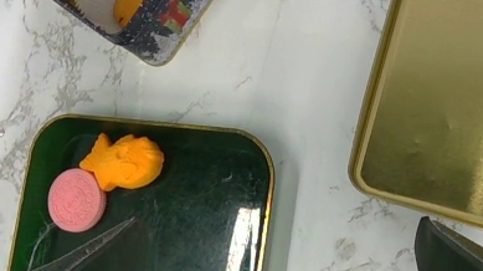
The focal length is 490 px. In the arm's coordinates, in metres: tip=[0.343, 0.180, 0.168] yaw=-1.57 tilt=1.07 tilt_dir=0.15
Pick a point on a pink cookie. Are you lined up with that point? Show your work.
Pink cookie: pixel (76, 202)
Where the gripper would land if it went straight down: (349, 243)
Error right in the image ≈ -0.189 m
Error up in the image ≈ 0.031 m
Image right, in the arm's axes = (cos(yaw), sin(yaw)) = (cos(-1.57), sin(-1.57)) = (0.001, -1.000)
Image up, in the arm's axes = (-sin(yaw), cos(yaw)) = (1.000, 0.001)
Move = error right × image right + error up × image up = -0.189 × (0.001, -1.000) + 0.031 × (1.000, 0.001) = (0.031, 0.189) m
Goal = tip + move = (0.343, 0.180) + (0.031, 0.189) = (0.374, 0.369) m
Distance to move = √(0.031² + 0.189²) = 0.192 m
Lined up (within 0.02 m)? 0.192 ≥ 0.02, so no
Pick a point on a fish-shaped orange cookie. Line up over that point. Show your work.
Fish-shaped orange cookie: pixel (130, 162)
Where the gripper would land if it went straight down: (349, 243)
Error right in the image ≈ -0.139 m
Error up in the image ≈ 0.054 m
Image right, in the arm's axes = (cos(yaw), sin(yaw)) = (cos(-1.57), sin(-1.57)) = (0.001, -1.000)
Image up, in the arm's axes = (-sin(yaw), cos(yaw)) = (1.000, 0.001)
Move = error right × image right + error up × image up = -0.139 × (0.001, -1.000) + 0.054 × (1.000, 0.001) = (0.054, 0.139) m
Goal = tip + move = (0.343, 0.180) + (0.054, 0.139) = (0.397, 0.319) m
Distance to move = √(0.054² + 0.139²) = 0.149 m
Lined up already (within 0.02 m)? 0.149 ≥ 0.02, so no
